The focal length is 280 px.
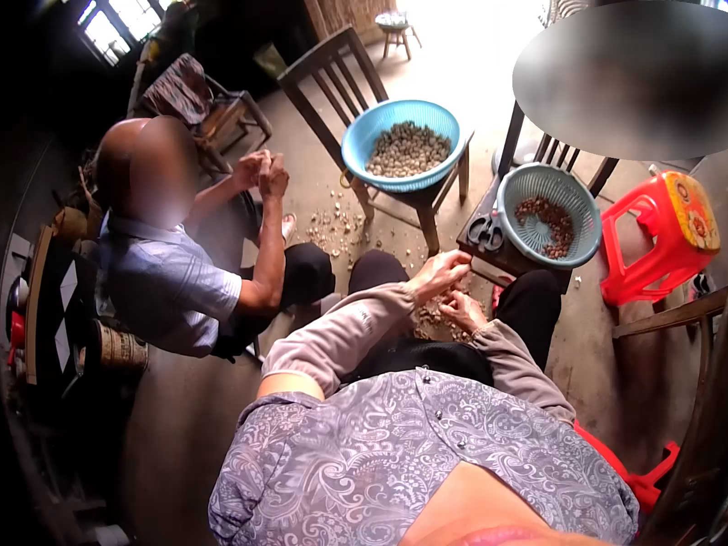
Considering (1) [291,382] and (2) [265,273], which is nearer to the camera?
(1) [291,382]

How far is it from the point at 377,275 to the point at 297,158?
998 millimetres

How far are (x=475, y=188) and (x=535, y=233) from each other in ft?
1.642

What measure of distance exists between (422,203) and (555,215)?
14.86 inches

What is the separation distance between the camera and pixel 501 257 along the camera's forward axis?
63.5 cm

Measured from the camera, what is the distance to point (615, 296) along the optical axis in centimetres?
74.3

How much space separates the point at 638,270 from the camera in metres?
0.619

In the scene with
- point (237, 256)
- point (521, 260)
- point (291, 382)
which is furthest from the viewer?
point (237, 256)

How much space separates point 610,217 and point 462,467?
1054 mm

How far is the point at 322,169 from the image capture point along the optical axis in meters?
1.288

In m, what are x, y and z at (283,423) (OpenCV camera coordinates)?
(-0.078, 0.142, 0.232)

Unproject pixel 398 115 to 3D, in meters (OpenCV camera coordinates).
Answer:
(0.101, -0.499, 0.787)

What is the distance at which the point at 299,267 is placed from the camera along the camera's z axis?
2.156 feet

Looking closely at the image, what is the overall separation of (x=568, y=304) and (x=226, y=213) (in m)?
1.260

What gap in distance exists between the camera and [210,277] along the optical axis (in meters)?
0.505

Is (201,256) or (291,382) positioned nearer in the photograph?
(291,382)

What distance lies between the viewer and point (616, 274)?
0.703 meters

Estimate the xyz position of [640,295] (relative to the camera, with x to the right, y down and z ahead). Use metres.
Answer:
(0.998, 0.089, 0.643)

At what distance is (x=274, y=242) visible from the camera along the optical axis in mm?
639

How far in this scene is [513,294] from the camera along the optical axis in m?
0.507

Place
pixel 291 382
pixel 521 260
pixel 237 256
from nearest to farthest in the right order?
pixel 291 382 → pixel 521 260 → pixel 237 256

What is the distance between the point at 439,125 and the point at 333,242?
62.5cm
